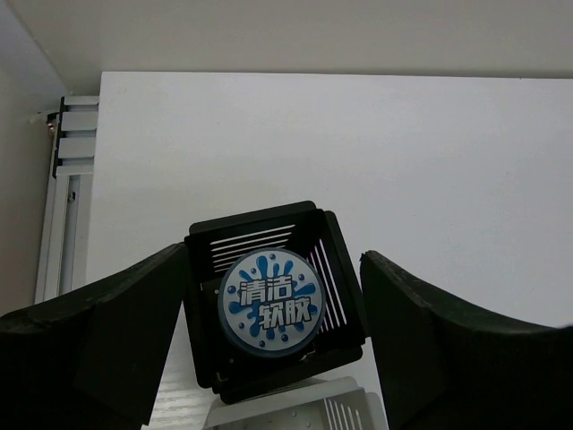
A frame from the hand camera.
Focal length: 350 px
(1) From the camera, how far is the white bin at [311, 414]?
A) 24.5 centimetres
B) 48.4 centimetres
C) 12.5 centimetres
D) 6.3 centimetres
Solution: A
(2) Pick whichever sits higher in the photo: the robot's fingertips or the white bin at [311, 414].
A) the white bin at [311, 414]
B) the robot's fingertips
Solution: B
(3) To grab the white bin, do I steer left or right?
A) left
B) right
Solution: B
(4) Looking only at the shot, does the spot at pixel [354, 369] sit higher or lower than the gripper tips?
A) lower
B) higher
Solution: A
